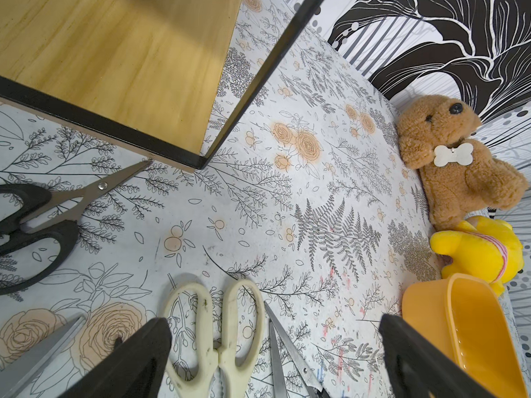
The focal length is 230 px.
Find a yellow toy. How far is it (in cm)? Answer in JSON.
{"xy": [483, 246], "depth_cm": 34.7}
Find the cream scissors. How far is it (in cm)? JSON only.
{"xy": [211, 357], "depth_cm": 16.4}
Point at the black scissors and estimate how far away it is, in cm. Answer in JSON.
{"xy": [60, 228], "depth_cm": 14.5}
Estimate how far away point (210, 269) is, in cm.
19.3
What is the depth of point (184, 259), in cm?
18.4
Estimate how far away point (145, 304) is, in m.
0.162
